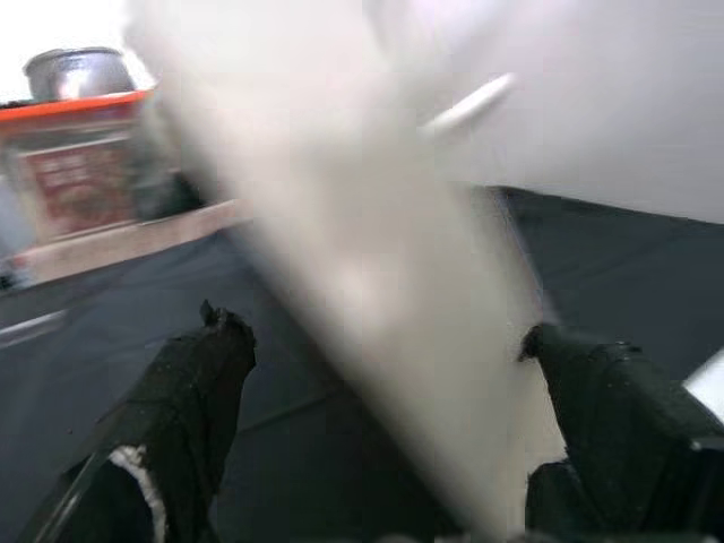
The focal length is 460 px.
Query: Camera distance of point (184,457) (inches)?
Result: 2.7 inches
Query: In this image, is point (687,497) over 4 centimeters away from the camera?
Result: yep
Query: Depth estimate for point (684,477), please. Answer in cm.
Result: 6.1 centimeters
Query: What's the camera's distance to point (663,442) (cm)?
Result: 6.4 centimeters
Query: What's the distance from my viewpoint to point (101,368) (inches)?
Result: 13.2 inches
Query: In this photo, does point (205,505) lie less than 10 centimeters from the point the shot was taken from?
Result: yep
